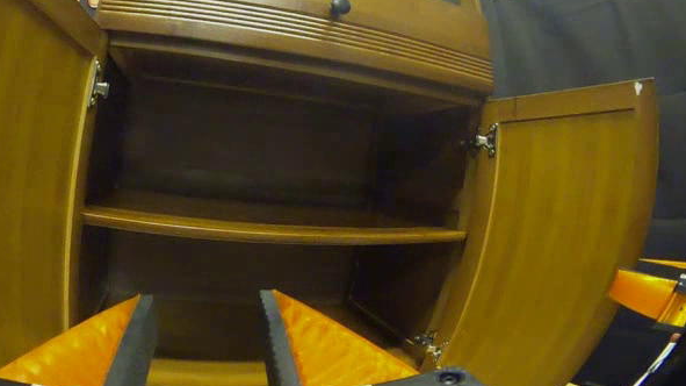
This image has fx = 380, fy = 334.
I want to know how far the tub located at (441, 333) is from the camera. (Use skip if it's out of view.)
skip
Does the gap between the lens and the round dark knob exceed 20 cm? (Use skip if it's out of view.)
yep
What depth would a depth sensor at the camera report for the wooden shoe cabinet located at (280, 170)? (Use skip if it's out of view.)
That's 78.0 cm.
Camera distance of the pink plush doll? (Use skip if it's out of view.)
skip
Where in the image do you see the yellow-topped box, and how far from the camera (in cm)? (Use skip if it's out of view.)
skip
